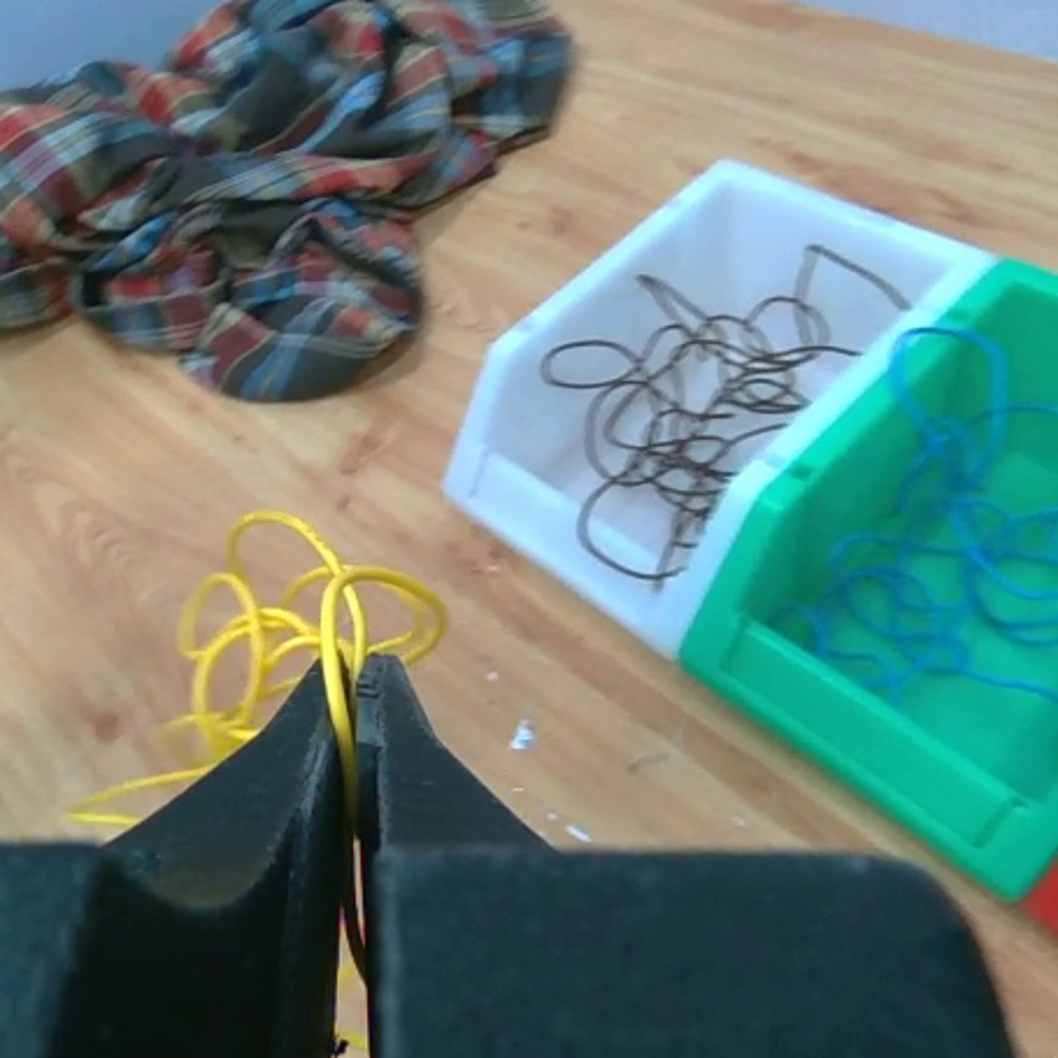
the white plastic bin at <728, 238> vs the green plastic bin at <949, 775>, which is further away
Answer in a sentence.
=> Between the white plastic bin at <728, 238> and the green plastic bin at <949, 775>, the more distant from the lens is the white plastic bin.
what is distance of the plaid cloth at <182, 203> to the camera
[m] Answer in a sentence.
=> Looking through the camera, the plaid cloth at <182, 203> is about 0.513 m away.
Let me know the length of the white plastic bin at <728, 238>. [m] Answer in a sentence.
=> Judging from the image, the white plastic bin at <728, 238> is about 0.184 m long.
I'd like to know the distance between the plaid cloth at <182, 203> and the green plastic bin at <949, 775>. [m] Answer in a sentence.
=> The actual distance between the plaid cloth at <182, 203> and the green plastic bin at <949, 775> is close to 0.428 m.
